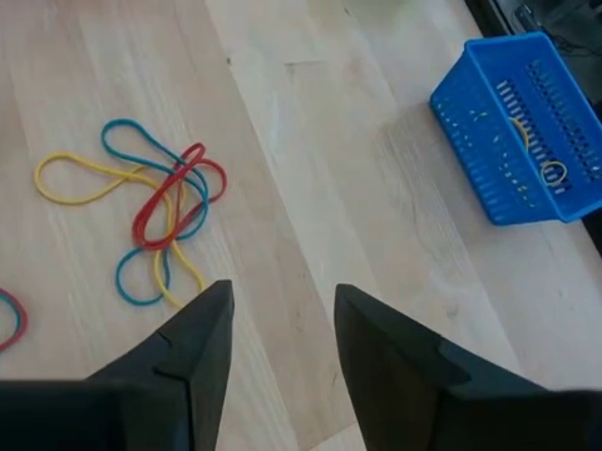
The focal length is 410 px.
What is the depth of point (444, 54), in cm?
38.8
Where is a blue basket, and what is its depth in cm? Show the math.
Position in the image: (534, 125)
Edges: (460, 162), (585, 98)
Apparent size = sqrt((585 - 460)^2 + (162 - 98)^2) = 140 px
Actual size: about 11.8 cm
Depth = focal length * actual size / apparent size = 410 * 11.8 / 140 = 34.6 cm
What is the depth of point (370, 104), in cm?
33.1
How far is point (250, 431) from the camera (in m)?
0.218
